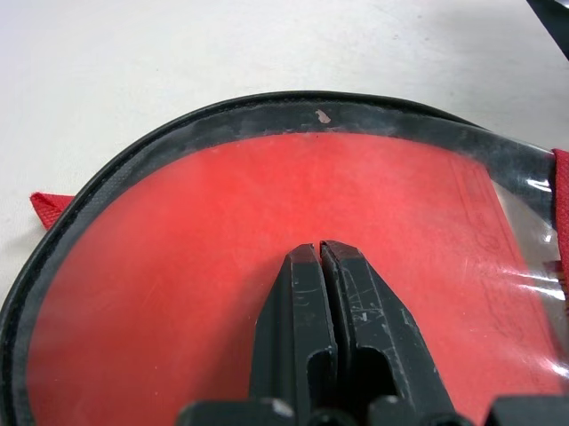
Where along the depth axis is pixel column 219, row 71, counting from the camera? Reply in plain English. In this image, the depth of pixel column 219, row 71 is roughly 7.8 inches.
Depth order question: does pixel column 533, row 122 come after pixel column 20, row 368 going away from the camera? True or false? true
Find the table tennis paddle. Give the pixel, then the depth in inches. column 267, row 231, 4.6 inches
